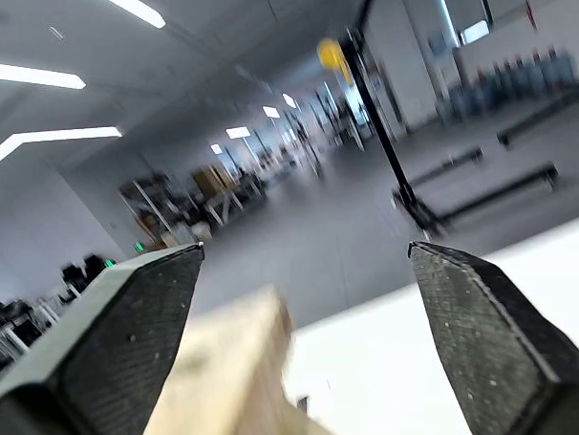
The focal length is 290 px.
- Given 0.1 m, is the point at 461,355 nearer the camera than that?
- Yes
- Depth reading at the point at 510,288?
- 0.060 m
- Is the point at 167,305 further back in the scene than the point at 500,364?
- Yes
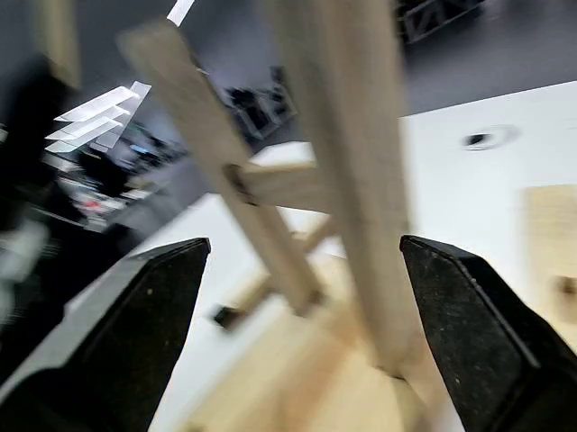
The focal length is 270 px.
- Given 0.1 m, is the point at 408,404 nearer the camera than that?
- No
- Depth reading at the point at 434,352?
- 0.080 m
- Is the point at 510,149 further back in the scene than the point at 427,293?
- Yes
